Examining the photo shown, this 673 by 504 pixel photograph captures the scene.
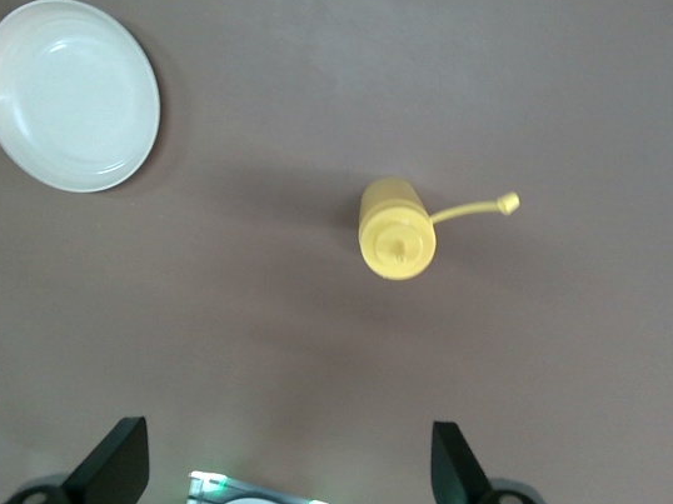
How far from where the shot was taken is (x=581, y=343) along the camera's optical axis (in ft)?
1.927

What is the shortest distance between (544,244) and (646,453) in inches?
12.71

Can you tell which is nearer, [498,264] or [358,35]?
[358,35]

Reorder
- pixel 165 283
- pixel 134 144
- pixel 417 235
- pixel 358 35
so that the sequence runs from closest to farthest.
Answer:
pixel 417 235 → pixel 358 35 → pixel 134 144 → pixel 165 283

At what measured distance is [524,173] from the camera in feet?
1.749

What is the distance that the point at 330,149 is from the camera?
0.537m

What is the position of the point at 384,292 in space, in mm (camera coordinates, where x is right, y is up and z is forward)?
(58, -48, 584)

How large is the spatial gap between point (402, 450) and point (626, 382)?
29.4cm

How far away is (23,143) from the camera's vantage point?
1.791 feet

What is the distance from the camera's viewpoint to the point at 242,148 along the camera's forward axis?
54.3 cm

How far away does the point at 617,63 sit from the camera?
49.5 centimetres

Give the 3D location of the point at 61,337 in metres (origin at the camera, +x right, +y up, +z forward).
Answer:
(-0.367, -0.114, 0.632)

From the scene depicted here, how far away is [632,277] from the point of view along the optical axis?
55.9 centimetres

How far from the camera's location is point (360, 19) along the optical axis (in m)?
0.498

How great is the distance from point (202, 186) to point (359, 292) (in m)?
0.223

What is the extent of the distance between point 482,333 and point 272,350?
0.862 feet

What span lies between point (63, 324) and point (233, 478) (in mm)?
317

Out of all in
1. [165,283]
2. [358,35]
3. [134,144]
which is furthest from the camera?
[165,283]

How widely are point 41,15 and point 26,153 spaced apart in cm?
15.0

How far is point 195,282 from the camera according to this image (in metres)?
0.597

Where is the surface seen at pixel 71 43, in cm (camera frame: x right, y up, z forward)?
(-28.7, 22.7, 51.6)

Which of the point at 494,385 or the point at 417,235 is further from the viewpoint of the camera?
the point at 494,385
